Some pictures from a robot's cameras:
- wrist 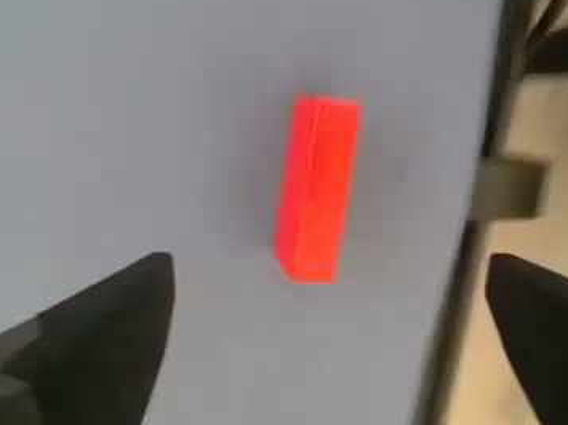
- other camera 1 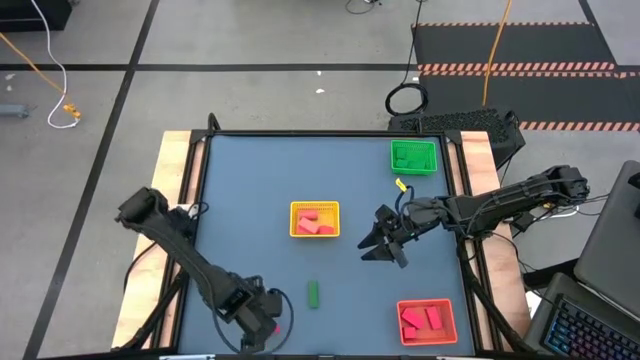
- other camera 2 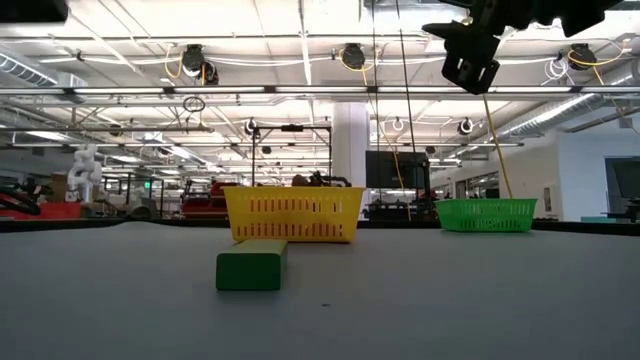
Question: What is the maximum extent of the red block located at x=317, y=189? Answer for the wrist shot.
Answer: 0.065 metres

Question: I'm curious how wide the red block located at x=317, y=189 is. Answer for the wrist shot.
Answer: 0.025 metres

